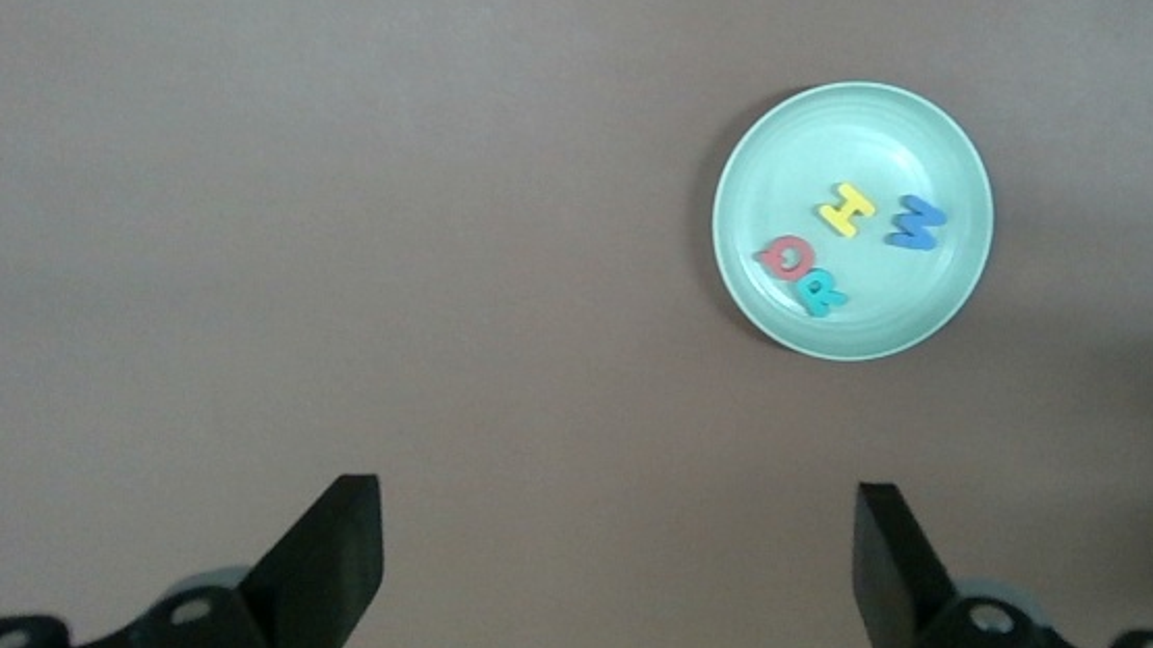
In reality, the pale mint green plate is 20 centimetres wide.
